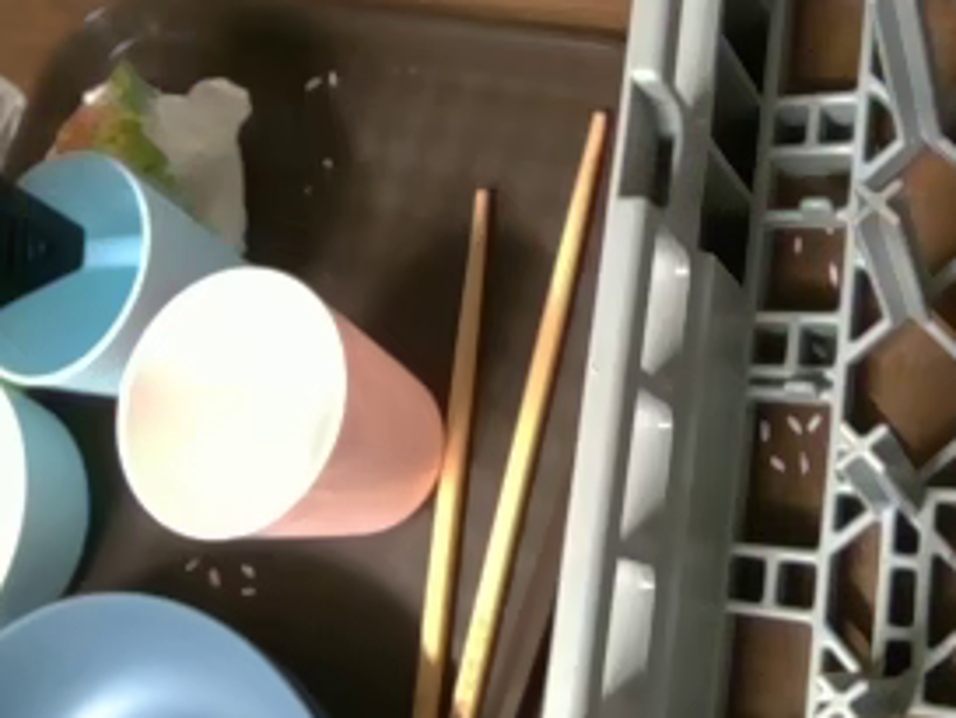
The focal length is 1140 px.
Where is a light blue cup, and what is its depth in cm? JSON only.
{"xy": [61, 341], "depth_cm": 36.3}
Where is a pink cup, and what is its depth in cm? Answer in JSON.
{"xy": [278, 418], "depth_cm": 31.2}
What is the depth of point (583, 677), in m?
0.242
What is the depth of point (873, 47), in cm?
33.0
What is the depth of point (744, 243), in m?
0.332
